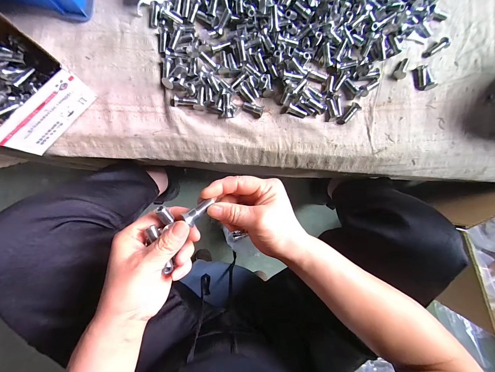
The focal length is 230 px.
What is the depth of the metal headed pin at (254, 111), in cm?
38.1
